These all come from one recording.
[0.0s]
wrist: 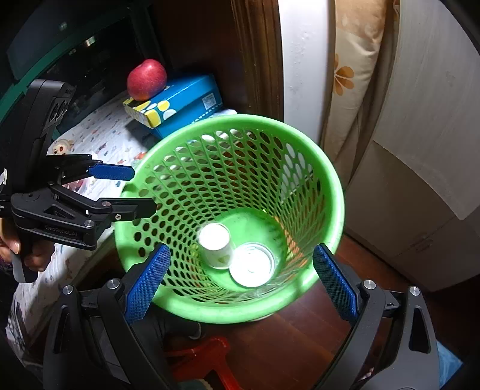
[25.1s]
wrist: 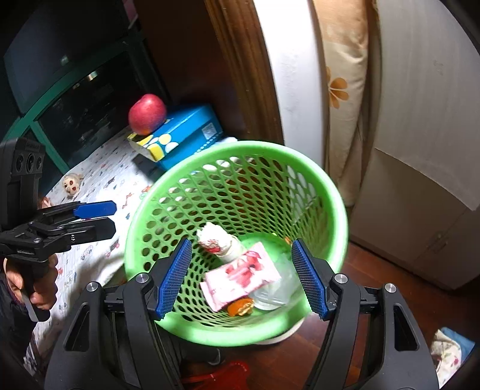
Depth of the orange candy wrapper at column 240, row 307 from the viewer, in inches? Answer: 10.0
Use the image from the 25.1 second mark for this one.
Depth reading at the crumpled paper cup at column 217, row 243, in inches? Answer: 12.5
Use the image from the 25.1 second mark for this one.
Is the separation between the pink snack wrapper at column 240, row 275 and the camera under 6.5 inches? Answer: No.
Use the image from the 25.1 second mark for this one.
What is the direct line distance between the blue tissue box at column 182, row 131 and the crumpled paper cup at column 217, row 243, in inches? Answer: 8.5
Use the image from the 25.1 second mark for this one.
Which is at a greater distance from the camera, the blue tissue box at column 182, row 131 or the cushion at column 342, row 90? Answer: cushion
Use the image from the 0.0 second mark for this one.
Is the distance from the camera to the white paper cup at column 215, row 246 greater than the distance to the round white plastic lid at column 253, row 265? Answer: No.
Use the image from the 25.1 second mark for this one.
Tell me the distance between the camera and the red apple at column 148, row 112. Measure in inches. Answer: 12.3
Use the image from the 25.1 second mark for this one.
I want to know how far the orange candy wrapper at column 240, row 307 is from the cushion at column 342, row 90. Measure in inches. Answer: 22.1
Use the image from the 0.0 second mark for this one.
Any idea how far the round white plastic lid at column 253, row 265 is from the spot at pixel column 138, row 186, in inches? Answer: 10.5
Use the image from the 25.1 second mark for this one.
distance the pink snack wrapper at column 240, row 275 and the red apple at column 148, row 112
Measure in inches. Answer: 13.9
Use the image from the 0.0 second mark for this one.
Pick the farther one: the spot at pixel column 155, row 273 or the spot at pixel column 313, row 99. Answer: spot at pixel column 313, row 99
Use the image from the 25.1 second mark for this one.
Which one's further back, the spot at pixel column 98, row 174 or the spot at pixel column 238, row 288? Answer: spot at pixel column 98, row 174
